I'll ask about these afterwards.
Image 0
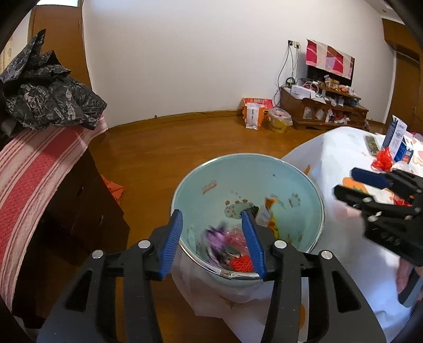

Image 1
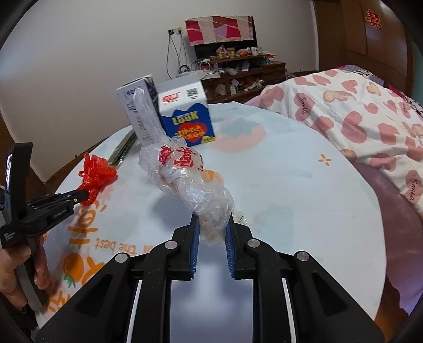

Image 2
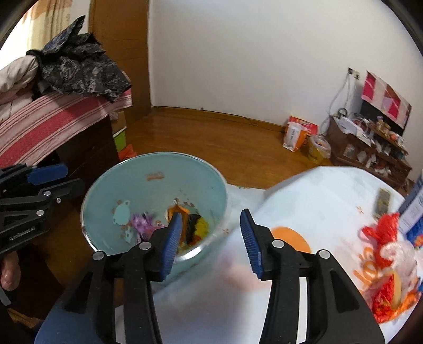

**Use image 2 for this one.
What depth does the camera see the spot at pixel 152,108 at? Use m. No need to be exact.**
Approximately 2.2 m.

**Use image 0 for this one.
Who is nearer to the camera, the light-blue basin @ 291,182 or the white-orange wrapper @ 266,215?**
The light-blue basin.

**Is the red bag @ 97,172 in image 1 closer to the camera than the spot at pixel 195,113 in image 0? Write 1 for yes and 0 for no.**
1

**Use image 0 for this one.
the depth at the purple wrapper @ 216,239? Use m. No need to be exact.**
Approximately 0.3 m.

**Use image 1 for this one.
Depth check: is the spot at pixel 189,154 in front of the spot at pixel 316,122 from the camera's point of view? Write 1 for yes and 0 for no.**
1

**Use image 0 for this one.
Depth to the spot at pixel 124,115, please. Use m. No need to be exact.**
Approximately 1.8 m.

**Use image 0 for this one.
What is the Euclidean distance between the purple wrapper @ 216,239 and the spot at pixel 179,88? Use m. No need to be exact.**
Approximately 1.9 m.

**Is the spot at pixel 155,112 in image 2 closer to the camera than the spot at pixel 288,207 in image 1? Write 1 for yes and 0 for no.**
0

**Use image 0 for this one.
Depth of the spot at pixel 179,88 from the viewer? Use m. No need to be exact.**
Approximately 1.7 m.

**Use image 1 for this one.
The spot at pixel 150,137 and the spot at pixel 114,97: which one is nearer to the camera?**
The spot at pixel 150,137.

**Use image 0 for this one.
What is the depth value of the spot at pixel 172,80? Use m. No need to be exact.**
Approximately 1.6 m.

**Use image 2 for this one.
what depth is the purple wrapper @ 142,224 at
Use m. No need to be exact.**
Approximately 0.3 m.

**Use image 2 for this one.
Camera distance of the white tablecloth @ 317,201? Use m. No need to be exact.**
Approximately 0.2 m.

